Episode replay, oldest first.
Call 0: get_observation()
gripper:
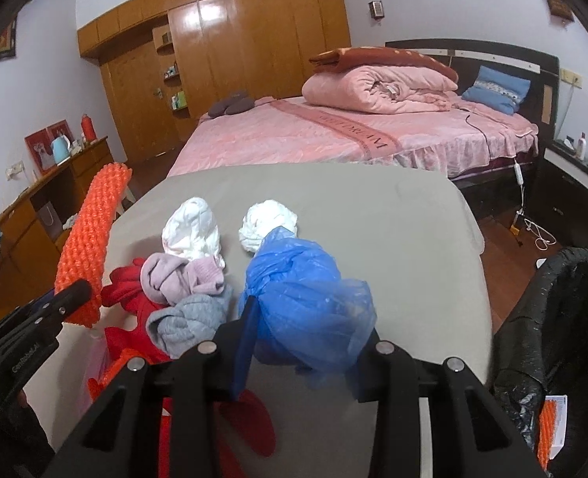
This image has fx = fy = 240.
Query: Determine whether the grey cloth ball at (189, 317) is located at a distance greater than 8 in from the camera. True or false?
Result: false
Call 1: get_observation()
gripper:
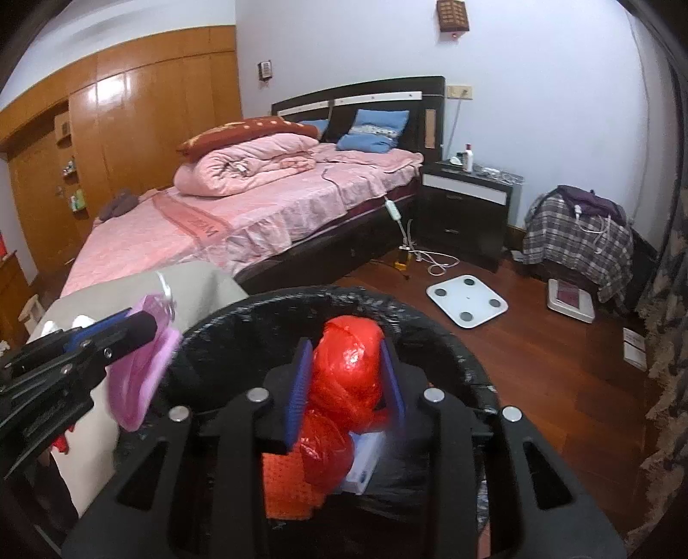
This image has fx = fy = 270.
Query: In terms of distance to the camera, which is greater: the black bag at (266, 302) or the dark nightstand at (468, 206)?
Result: the dark nightstand
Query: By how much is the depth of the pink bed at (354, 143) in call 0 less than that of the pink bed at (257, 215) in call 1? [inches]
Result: 8.9 in
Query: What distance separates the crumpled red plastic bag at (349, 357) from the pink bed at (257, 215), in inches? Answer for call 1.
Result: 34.3 in
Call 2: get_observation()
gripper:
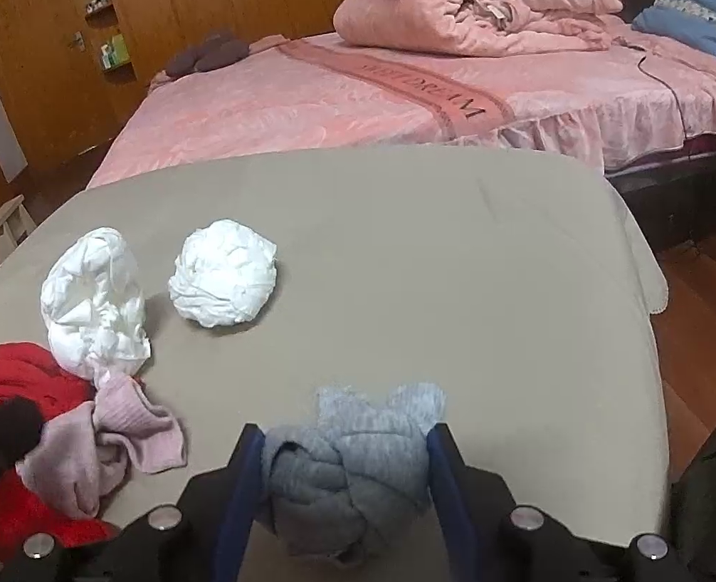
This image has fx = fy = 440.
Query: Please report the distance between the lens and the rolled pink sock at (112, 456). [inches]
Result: 5.8 in
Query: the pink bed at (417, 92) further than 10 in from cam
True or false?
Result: true
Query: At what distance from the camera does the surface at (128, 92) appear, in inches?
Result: 105.1 in
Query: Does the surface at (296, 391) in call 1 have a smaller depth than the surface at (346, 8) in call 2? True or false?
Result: true
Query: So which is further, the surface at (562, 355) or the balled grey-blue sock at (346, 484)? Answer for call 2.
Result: the surface at (562, 355)
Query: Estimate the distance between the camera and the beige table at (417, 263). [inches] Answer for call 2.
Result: 8.9 in
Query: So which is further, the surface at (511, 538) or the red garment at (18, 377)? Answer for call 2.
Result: the red garment at (18, 377)
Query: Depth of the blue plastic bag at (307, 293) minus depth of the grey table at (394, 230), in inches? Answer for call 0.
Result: -5.0 in
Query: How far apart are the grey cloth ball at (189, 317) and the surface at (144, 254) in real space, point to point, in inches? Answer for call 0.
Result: 7.3 in
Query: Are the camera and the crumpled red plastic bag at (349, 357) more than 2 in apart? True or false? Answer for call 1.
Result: true
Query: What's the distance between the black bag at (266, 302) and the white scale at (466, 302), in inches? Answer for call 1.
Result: 37.0 in
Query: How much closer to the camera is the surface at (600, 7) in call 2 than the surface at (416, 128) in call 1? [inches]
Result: 20.2 in
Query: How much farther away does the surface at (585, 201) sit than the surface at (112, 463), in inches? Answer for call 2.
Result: 4.4 in
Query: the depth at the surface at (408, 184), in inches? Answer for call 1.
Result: 55.1 in
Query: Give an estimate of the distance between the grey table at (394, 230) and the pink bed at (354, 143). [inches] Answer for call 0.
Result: 19.8 in
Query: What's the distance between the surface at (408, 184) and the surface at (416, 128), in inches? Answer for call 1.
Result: 16.4 in
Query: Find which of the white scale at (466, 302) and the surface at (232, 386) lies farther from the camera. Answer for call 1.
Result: the white scale at (466, 302)
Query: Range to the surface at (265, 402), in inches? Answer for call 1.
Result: 2.8 in
